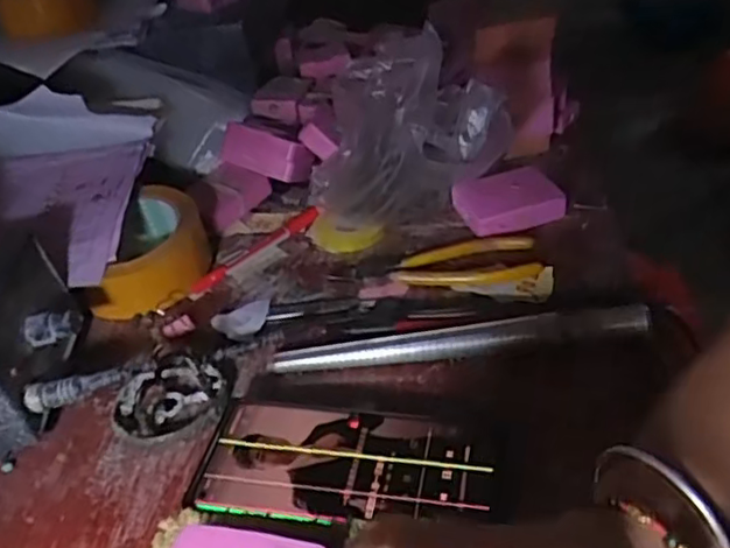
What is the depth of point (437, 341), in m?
0.45
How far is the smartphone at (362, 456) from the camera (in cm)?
37.7
